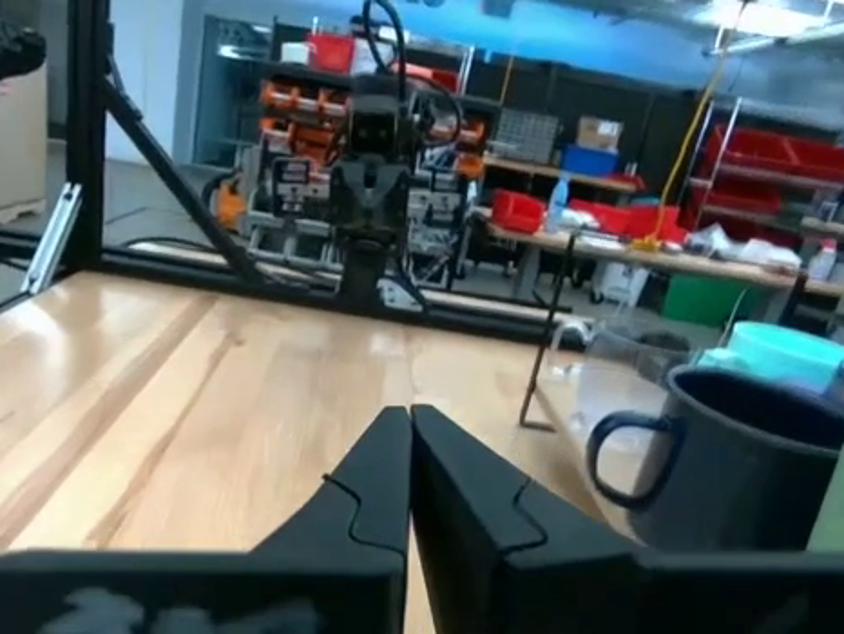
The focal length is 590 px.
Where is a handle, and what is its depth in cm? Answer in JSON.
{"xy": [622, 419], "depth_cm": 31.1}
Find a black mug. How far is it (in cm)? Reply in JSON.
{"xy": [747, 446], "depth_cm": 27.2}
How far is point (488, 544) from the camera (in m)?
0.061
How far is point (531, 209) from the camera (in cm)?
235.8
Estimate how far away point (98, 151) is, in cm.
70.2
